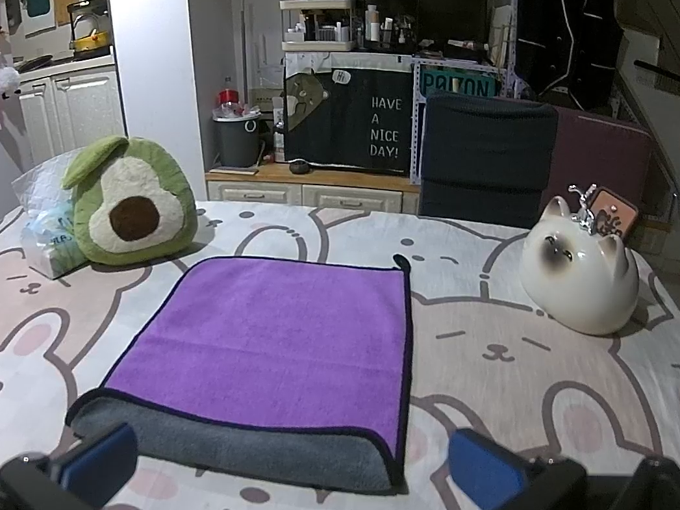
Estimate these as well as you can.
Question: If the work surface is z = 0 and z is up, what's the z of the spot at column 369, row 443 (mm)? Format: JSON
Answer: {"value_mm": 21}

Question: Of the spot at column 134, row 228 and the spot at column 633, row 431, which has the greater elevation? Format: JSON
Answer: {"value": "spot at column 134, row 228"}

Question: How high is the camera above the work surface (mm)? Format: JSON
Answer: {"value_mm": 326}

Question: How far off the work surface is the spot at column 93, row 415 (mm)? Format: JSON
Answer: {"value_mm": 17}

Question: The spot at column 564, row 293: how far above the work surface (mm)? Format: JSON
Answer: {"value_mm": 43}

